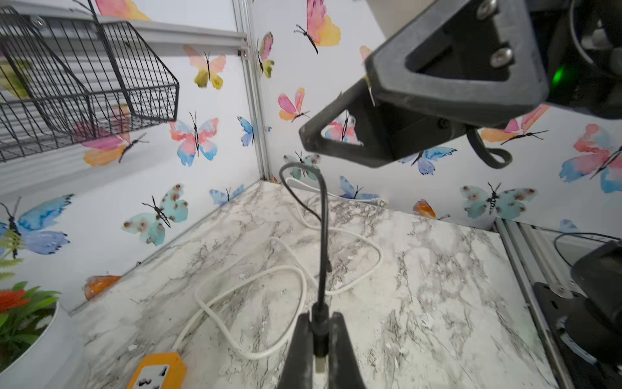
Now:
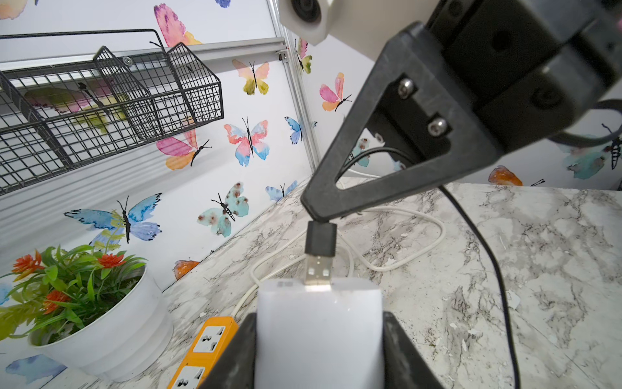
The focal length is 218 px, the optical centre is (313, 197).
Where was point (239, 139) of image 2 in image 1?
[184, 135]
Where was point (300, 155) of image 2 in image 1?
[249, 159]
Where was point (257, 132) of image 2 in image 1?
[205, 130]
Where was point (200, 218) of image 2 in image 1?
[126, 224]
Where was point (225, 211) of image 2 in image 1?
[160, 216]
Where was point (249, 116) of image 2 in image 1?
[198, 111]
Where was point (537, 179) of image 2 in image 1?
[445, 213]
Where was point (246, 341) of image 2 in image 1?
on the gripper
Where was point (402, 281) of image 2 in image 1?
[349, 304]
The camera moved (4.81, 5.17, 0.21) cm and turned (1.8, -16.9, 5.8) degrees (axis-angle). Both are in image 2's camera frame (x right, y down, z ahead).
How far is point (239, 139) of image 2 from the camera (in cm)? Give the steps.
Same point in image 1: (184, 135)
Lens distortion: small
With the camera's turn undone = (184, 135) rotated by (-1.8, 16.9, -5.8) degrees = (256, 158)
Parallax in y = 158 - 139 = 19 px
Pixels from centre = 158 - 197 = -39 px
Depth = (focal length * move down - pixels from centre * move ahead) / parallax = (218 * 5.17 - (-39) * 0.21) / 19 = (1127.06 - (-8.19)) / 19 = 1135.25 / 19 = 59.8 cm
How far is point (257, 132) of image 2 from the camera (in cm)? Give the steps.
Same point in image 1: (205, 130)
Lens distortion: small
With the camera's turn undone = (205, 130) rotated by (-1.8, 16.9, -5.8) degrees = (272, 150)
Parallax in y = 150 - 132 = 18 px
Pixels from centre = 150 - 197 = -47 px
Depth = (focal length * move down - pixels from centre * move ahead) / parallax = (218 * 5.17 - (-47) * 0.21) / 18 = (1127.06 - (-9.87)) / 18 = 1136.93 / 18 = 63.2 cm
